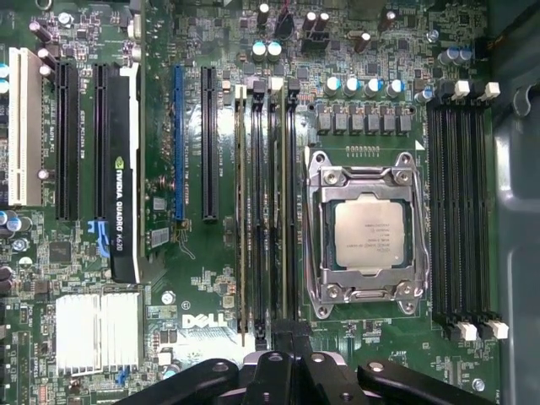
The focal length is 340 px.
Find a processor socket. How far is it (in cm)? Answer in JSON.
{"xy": [367, 232], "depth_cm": 20.3}
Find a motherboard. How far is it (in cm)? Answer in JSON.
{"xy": [212, 279], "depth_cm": 20.1}
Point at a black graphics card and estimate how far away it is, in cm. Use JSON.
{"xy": [119, 169], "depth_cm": 13.0}
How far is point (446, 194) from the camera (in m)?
0.215
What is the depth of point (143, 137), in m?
0.132
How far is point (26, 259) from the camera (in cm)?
19.0
